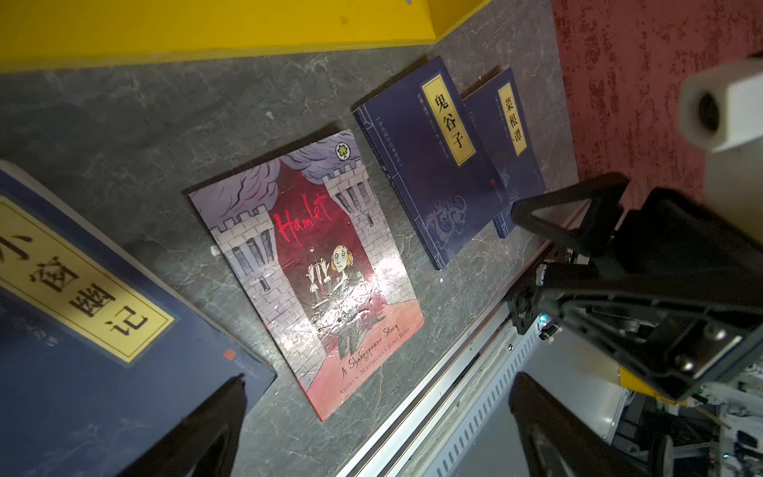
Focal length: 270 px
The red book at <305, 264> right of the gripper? no
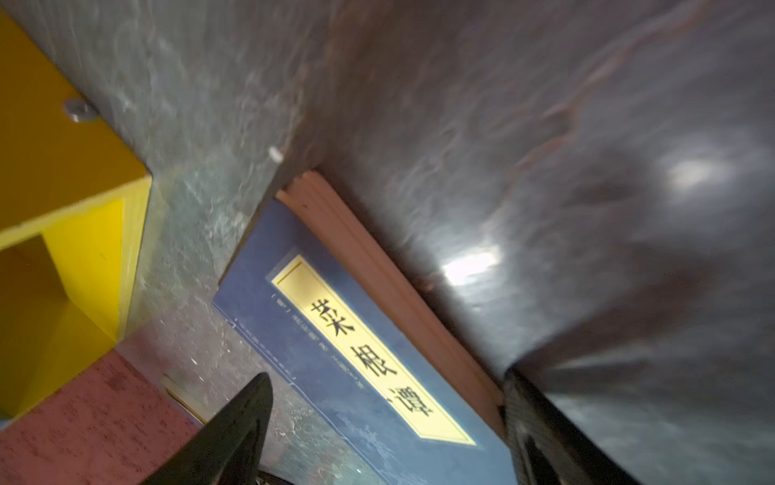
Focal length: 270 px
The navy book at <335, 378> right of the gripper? no
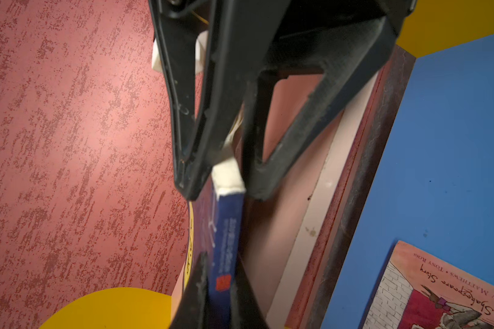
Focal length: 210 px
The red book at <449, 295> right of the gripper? yes
